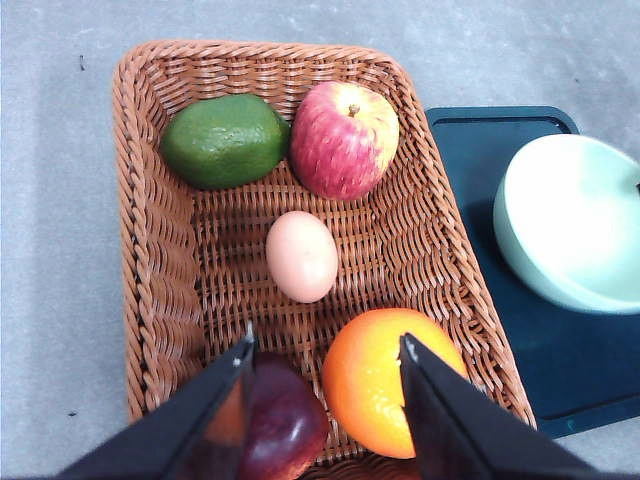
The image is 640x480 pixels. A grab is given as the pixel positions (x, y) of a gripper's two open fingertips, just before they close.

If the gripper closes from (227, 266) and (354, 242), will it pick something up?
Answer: Yes

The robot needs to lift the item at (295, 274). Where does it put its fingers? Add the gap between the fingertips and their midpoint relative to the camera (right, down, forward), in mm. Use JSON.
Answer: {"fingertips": [[249, 275], [342, 257]], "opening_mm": 63, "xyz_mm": [-23, 17, 294]}

